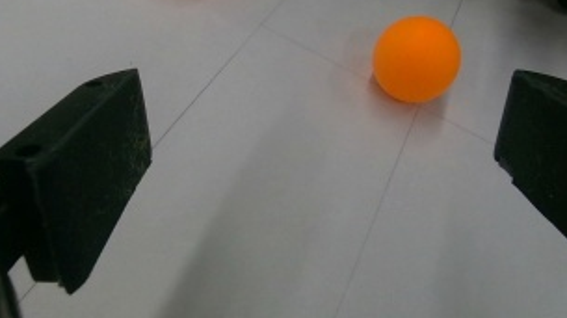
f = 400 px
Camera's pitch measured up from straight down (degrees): 30
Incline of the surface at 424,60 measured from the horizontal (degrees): 45
